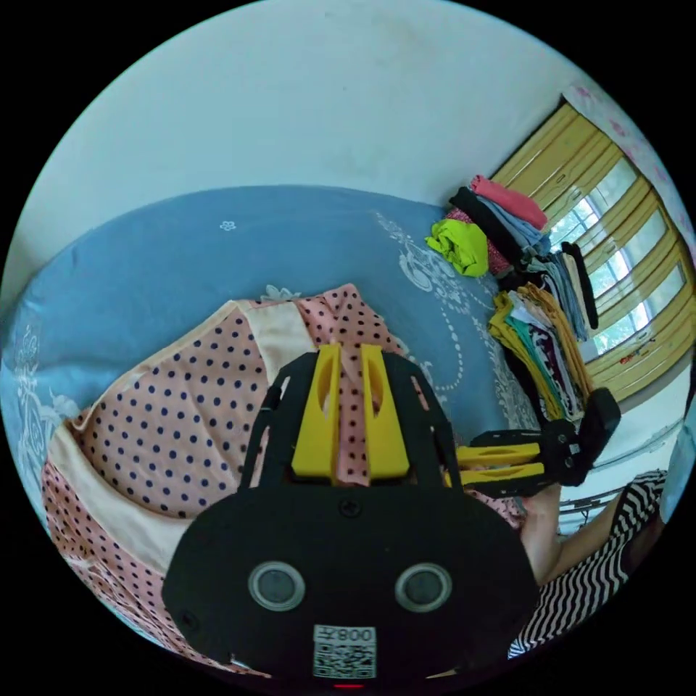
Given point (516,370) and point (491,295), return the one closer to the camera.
Point (516,370)

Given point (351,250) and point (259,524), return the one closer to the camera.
Point (259,524)

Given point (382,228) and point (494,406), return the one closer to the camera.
Point (494,406)

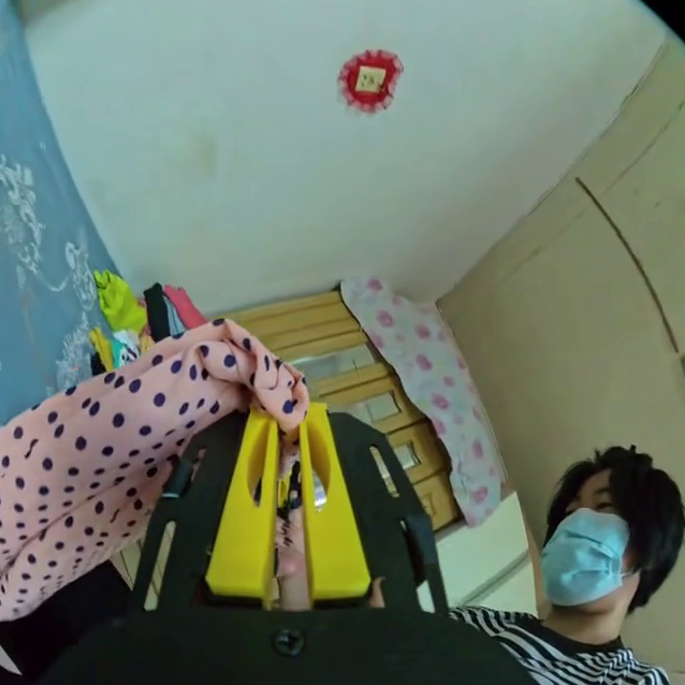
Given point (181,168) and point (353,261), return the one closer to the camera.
Point (181,168)

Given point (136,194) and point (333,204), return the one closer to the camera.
Point (136,194)

